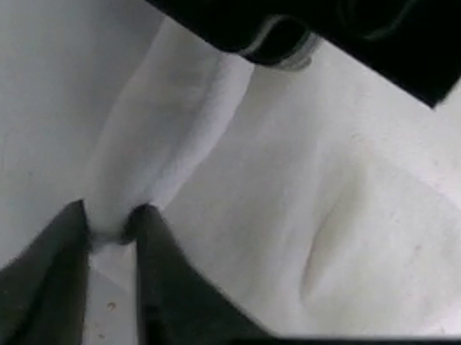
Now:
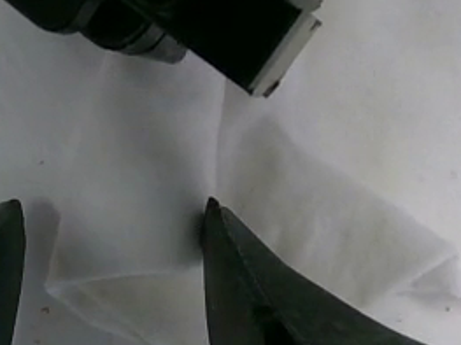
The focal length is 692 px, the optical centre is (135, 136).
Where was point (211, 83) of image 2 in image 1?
[284, 90]
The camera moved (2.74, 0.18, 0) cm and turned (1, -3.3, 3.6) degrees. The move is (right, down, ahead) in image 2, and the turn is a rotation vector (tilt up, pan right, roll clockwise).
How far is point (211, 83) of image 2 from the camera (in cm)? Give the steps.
In image 1: (284, 90)
Lens distortion: small
Without the rotation = (284, 90) rotated by (-1, 3.3, -3.6) degrees = (323, 91)
Parallax in x = 323 − 211 = 112 px
Pixels from centre = 323 − 135 = 188 px
Depth = (focal length × move right − pixels from centre × move ahead) ÷ parallax = (692 × 2.74 − 188 × 0) ÷ 112 = (1896.08 − 0) ÷ 112 = 1896.08 ÷ 112 = 16.9 cm
